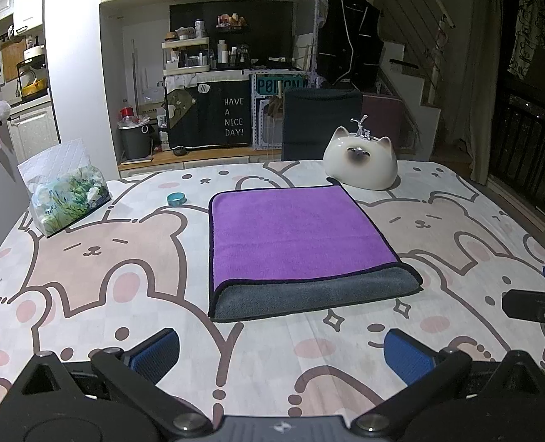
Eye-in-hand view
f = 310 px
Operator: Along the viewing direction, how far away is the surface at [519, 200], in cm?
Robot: 225 cm
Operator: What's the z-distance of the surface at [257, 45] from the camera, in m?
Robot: 2.23 m
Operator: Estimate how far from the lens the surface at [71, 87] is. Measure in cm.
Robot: 171 cm
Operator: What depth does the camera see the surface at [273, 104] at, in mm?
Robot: 2139 mm
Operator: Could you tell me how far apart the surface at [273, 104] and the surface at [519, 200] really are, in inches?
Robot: 94 in
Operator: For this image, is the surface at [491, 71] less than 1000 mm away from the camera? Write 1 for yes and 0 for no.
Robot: 0
